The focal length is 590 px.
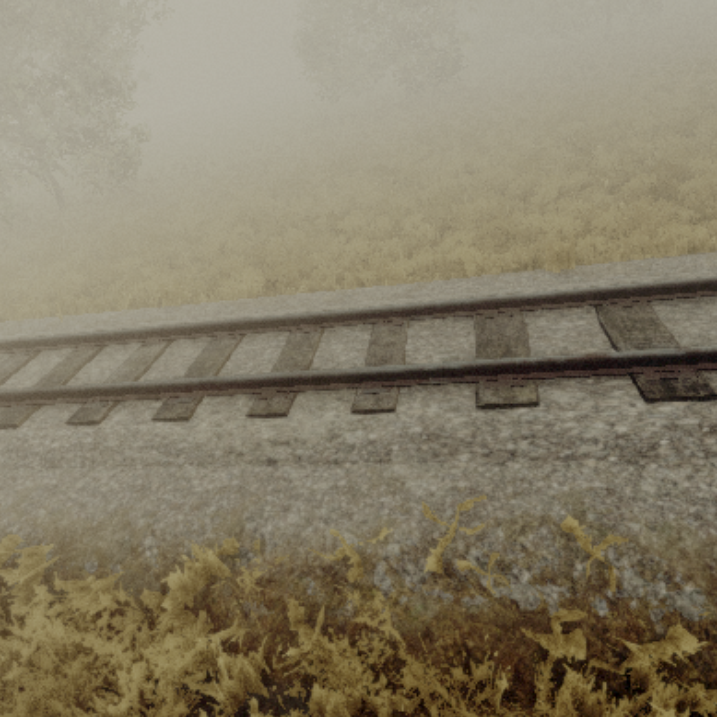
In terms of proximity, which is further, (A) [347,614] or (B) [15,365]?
(B) [15,365]

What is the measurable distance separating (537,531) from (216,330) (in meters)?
4.97

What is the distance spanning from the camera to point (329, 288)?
33.9ft

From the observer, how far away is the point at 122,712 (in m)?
3.66

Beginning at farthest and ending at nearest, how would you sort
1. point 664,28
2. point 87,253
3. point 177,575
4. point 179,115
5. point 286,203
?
point 179,115
point 664,28
point 286,203
point 87,253
point 177,575

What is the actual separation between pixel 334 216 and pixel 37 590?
394 inches

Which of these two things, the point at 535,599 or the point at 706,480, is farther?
the point at 706,480

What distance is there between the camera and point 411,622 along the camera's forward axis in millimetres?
4123

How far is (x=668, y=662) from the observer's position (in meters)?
3.78

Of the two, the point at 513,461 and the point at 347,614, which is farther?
the point at 513,461

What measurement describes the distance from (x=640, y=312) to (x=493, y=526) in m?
3.42

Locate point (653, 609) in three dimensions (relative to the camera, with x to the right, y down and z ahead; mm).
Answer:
(1892, 1632, 3936)

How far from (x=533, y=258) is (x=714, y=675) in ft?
23.9

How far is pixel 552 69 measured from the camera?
33820 mm

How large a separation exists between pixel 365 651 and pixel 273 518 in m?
1.33

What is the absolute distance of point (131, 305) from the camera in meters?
10.8

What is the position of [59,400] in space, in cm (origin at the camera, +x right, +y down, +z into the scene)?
(-356, 51, 670)

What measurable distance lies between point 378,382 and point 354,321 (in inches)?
63.2

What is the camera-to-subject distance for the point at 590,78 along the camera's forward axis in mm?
26633

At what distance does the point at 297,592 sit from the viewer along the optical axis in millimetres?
4366

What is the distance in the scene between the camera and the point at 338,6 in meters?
29.8

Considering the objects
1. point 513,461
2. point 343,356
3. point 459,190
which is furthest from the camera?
point 459,190

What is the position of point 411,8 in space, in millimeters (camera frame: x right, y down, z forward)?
(2169, -15083, 26531)
